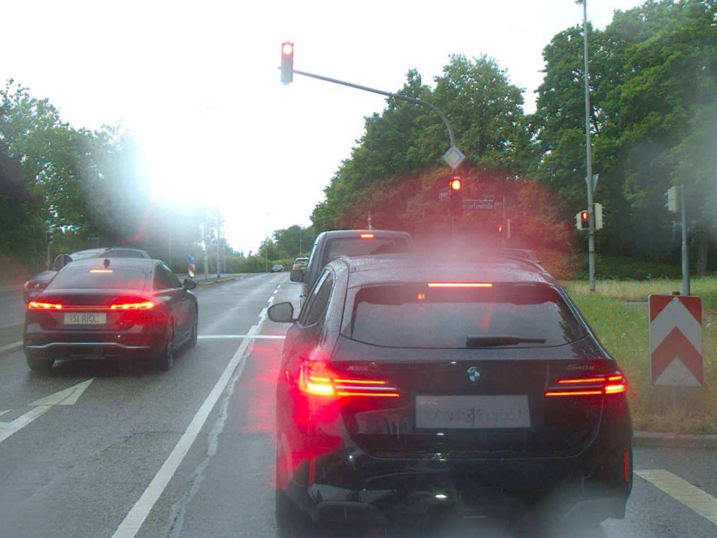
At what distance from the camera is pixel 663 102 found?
50.0 meters

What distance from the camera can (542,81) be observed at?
52610mm

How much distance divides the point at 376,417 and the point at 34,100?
73.0m

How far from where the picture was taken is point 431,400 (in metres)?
4.09

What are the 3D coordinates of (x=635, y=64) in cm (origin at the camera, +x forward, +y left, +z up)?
(4626, -1442, 1016)

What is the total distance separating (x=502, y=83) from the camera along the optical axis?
197 feet

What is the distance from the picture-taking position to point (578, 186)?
48.1m

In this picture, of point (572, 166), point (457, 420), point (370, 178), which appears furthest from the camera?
point (370, 178)

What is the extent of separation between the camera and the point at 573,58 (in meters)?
51.2

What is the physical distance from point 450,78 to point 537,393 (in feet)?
192

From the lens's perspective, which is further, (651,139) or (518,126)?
(518,126)

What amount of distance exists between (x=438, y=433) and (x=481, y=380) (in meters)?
0.31

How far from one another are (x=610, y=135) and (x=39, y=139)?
4555 cm

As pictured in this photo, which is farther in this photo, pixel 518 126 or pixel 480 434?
pixel 518 126

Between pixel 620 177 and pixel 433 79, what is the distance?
15.8 m

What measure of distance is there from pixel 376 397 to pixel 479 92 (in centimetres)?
5721

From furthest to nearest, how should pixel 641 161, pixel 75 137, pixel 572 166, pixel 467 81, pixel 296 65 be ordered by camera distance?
pixel 75 137, pixel 467 81, pixel 572 166, pixel 641 161, pixel 296 65

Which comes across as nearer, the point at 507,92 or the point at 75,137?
the point at 507,92

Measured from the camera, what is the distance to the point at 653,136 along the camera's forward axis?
4614 cm

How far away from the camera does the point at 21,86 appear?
243ft

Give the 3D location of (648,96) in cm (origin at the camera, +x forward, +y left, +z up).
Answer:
(4306, -1406, 797)

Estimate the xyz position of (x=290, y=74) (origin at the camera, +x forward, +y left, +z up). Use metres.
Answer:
(19.17, 1.48, 4.04)

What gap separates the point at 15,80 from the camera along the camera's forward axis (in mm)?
73644
